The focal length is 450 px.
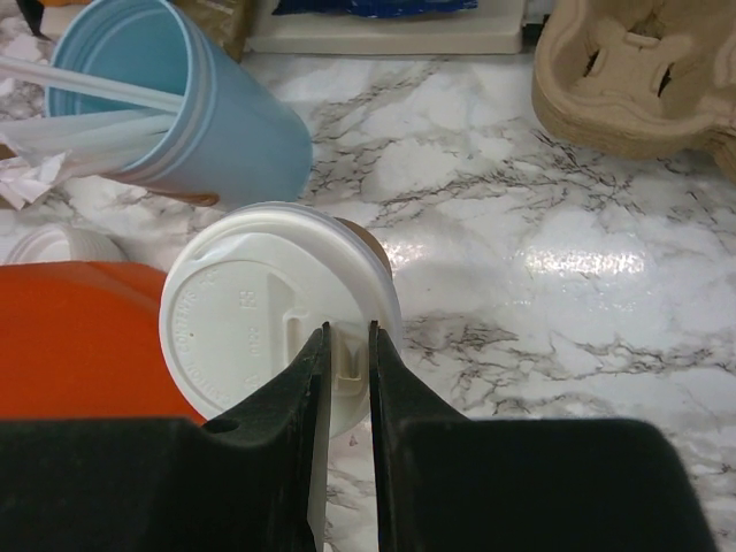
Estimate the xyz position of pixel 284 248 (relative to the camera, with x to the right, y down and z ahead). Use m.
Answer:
(-0.027, -0.009, 0.141)

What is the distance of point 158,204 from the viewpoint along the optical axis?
16.93 inches

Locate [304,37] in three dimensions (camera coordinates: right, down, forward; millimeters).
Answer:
(-54, -195, 363)

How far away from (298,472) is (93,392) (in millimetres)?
262

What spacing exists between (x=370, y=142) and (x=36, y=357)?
0.278 metres

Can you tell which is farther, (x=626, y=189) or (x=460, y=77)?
(x=460, y=77)

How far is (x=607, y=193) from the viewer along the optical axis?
32.0cm

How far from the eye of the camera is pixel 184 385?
0.546 feet

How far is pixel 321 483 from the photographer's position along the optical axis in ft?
0.336

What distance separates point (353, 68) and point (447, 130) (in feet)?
0.328

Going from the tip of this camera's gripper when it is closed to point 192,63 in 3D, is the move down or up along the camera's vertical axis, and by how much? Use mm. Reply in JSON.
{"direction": "up", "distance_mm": 134}

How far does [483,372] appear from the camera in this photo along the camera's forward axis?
33.9 centimetres

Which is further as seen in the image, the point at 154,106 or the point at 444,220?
the point at 444,220

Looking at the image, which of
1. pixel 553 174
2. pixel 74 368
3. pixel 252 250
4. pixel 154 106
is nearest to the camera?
pixel 252 250

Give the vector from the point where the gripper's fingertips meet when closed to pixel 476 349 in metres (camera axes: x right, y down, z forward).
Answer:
(0.086, 0.034, 0.192)

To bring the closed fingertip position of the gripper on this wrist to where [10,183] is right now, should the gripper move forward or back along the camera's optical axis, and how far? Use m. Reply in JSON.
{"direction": "forward", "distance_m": 0.061}

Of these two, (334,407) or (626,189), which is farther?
(626,189)

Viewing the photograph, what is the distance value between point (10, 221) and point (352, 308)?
523 millimetres

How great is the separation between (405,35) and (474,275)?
7.37 inches

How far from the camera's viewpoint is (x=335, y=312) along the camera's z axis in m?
0.143

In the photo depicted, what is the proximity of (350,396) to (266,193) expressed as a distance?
23.6 cm

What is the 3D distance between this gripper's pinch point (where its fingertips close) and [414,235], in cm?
22.0

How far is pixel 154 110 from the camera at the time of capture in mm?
308

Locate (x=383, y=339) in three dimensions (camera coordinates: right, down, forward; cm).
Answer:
(0.4, 1.8, 12.9)

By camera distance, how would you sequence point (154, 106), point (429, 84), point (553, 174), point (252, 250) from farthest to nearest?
point (429, 84) > point (553, 174) > point (154, 106) > point (252, 250)

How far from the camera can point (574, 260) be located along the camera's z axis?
0.324 meters

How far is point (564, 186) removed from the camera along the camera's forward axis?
12.93 inches
